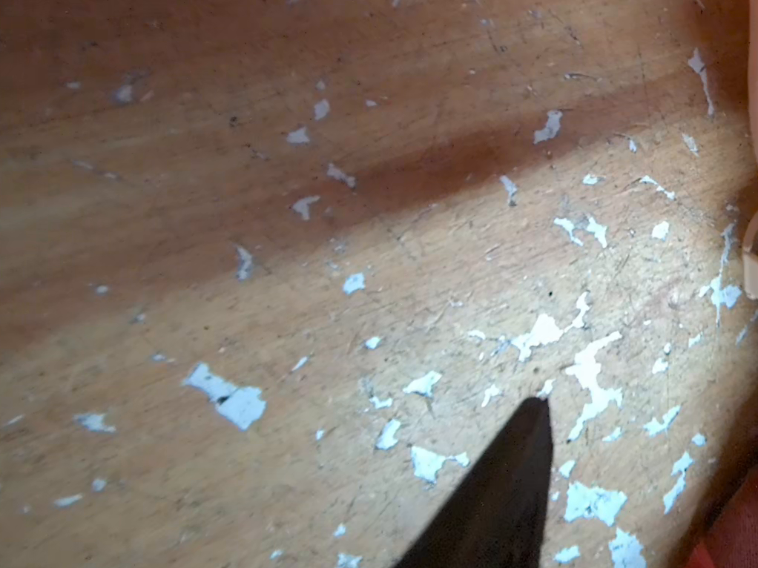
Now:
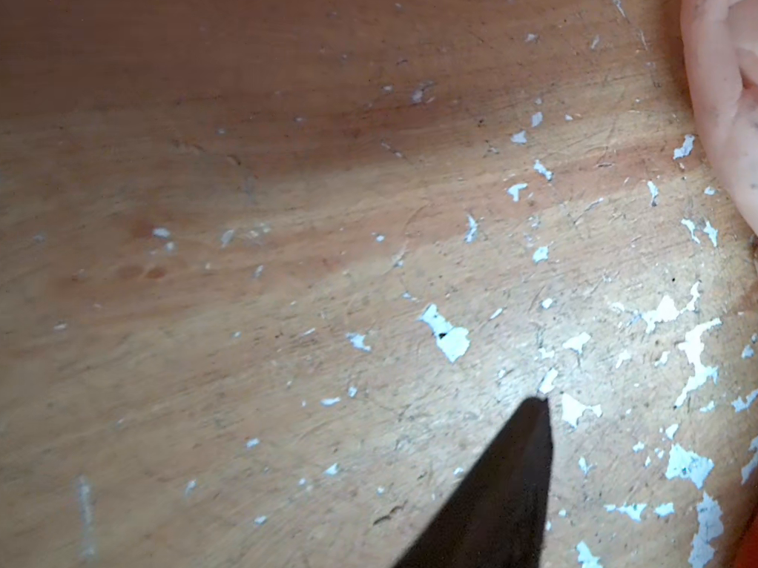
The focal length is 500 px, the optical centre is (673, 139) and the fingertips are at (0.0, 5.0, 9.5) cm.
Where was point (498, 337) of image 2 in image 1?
[308, 391]
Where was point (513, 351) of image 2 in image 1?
[333, 406]
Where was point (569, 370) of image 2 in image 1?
[416, 418]
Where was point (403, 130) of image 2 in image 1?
[111, 141]
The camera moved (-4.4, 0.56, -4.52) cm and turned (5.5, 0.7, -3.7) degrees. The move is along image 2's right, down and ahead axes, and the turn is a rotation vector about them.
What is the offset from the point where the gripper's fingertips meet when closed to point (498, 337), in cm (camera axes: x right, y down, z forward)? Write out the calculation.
Match in image 1: (308, 391)
Lens distortion: small
With the camera's turn undone = (308, 391) rotated by (-5.5, -0.7, 3.7) degrees = (260, 431)
Disparity in x = 260 - 498 = -238 px
Pixels from centre = 260 - 673 = -413 px
Depth = (focal length × move right - pixels from centre × move ahead) / disparity = (500 × (-4.4) - (-413) × (-4.52)) / (-238) = (-2200 - 1866.76) / (-238) = -4066.76 / (-238) = 17.1 cm
Right of the camera ≈ -6.0 cm
Down from the camera ≈ 6.3 cm
From the fingertips = (right, down, depth) - fingertips = (-6.0, 6.3, 17.1) - (0.0, 5.0, 9.5) = (-6.0, 1.3, 7.6) cm
Between the fingers? no
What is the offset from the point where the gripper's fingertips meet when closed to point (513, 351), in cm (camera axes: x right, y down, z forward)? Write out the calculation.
Match in image 1: (333, 406)
Lens distortion: small
With the camera's turn undone = (333, 406) rotated by (-5.5, -0.7, 3.7) degrees = (285, 449)
Disparity in x = 285 - 513 = -228 px
Pixels from centre = 285 - 673 = -388 px
Depth = (focal length × move right - pixels from centre × move ahead) / disparity = (500 × (-4.4) - (-388) × (-4.52)) / (-228) = (-2200 - 1753.76) / (-228) = -3953.76 / (-228) = 17.3 cm
Right of the camera ≈ -5.6 cm
Down from the camera ≈ 6.9 cm
From the fingertips = (right, down, depth) - fingertips = (-5.6, 6.9, 17.3) - (0.0, 5.0, 9.5) = (-5.6, 1.9, 7.8) cm
Between the fingers? no
